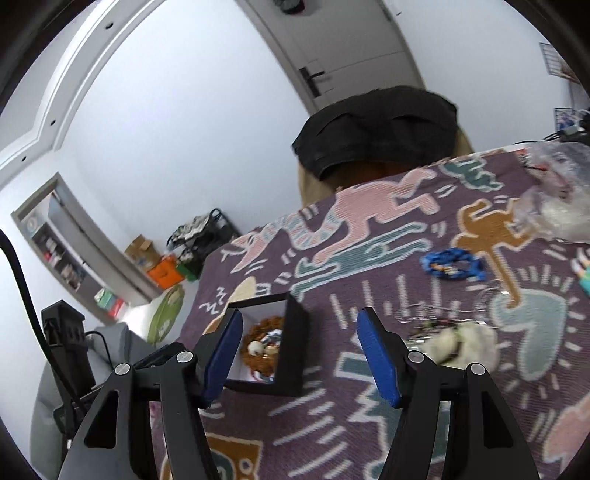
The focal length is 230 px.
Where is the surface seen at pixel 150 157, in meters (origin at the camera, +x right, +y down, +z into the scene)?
(-1.275, -0.829, 1.522)

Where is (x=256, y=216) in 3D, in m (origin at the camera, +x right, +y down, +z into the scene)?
(-0.370, -0.329, 1.941)

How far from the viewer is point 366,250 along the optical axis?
0.340m

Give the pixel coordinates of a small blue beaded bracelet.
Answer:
[452,267]

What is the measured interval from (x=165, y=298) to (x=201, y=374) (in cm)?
274.5

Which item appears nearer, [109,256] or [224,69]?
[224,69]

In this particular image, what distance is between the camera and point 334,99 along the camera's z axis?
127.2 centimetres

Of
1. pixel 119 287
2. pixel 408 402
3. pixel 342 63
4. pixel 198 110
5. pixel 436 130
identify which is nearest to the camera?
pixel 408 402

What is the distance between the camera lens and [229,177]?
1.692m

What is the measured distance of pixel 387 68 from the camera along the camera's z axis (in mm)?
1072

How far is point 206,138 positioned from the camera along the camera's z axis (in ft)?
4.788

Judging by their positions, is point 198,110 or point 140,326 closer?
point 198,110

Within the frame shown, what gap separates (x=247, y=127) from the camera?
1426 millimetres

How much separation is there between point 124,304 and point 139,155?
254.7cm

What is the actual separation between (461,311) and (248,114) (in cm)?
165.1

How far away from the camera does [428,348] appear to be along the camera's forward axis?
0.180 meters

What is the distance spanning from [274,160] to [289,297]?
1.543 meters

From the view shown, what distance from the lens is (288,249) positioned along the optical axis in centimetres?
43.9
